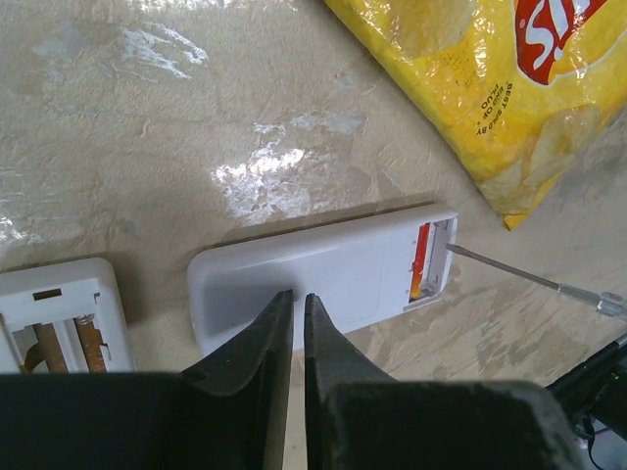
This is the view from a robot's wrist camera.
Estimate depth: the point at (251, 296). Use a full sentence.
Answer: The depth of the point at (251, 296) is 147 millimetres.
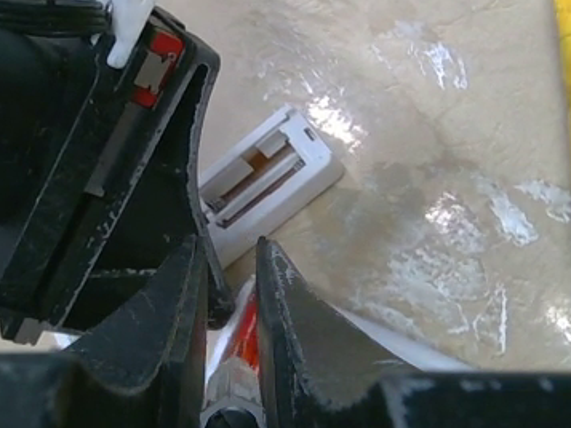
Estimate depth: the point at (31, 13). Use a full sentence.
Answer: The depth of the point at (31, 13) is 142 millimetres.
